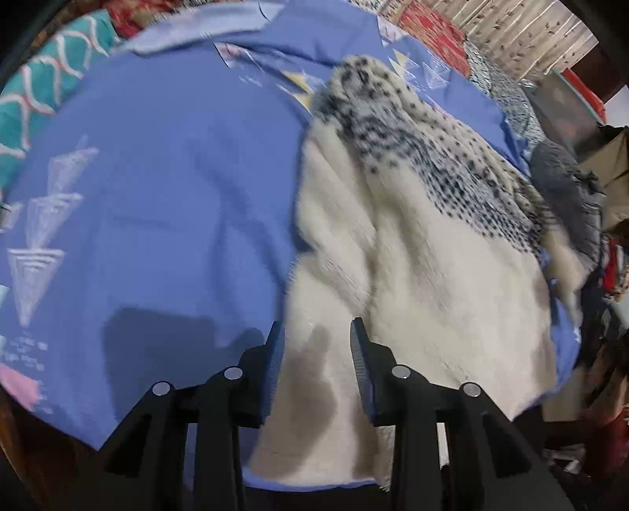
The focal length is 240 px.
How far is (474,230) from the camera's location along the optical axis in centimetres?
25.1

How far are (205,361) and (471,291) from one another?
24.7 cm

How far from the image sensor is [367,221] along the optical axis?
0.606 ft

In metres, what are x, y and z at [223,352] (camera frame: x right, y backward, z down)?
(-0.058, -0.141, 0.054)

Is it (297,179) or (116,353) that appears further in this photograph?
(297,179)

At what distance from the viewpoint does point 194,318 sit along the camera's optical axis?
0.142 meters

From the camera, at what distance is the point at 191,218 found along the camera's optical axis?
0.162 m

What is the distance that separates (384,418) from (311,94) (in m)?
0.339

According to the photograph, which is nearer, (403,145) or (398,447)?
(398,447)

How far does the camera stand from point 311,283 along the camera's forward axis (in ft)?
0.546

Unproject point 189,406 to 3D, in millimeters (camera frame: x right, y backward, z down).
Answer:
(-41, -63, 46)

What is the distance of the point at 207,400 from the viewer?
6.4 cm

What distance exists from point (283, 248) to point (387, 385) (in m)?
0.123

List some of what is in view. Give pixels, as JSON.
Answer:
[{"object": "cream sweater", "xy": [425, 275]}, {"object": "teal patterned cover", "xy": [43, 82]}]

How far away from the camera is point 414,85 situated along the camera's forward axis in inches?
14.52

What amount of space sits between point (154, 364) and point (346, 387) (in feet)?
0.418

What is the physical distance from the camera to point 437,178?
240mm

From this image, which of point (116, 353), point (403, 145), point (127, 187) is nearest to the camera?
point (116, 353)
